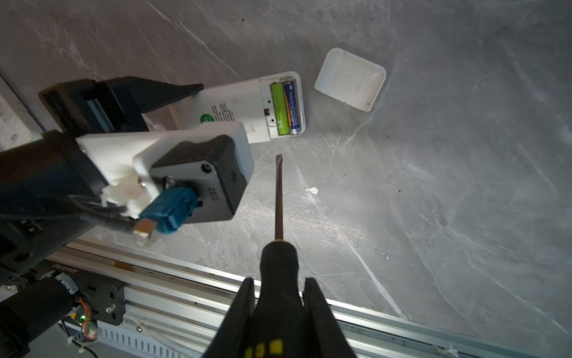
> How far is point 407,257 from where the picture was taken in inches? Number only.
8.4
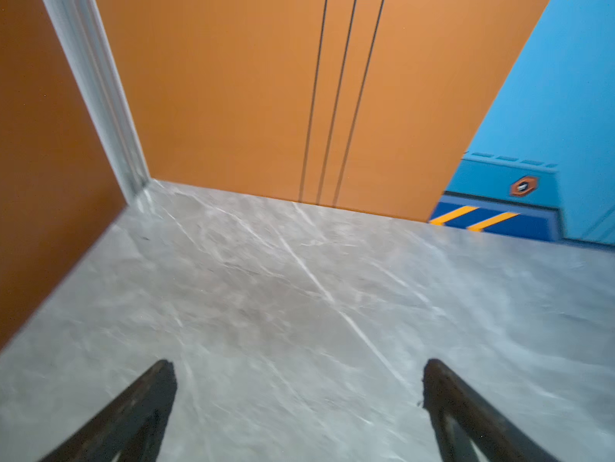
> How far is point 289,112 from where the picture was taken in inches? Number only.
17.2
